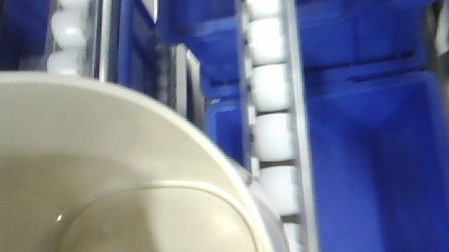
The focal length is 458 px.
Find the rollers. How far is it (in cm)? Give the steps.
Pixel: (270, 85)
Endpoints: (248, 120), (305, 115)
Apparent size = √((305 - 248)² + (120 - 115)²) = 57 px
Physical size ≈ 3.7 cm
Distance = focal length · physical size / apparent size = 458 · 3.7 / 57 = 29.7 cm
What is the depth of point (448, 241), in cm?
65.1
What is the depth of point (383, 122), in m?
0.788
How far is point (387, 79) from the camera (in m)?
0.710
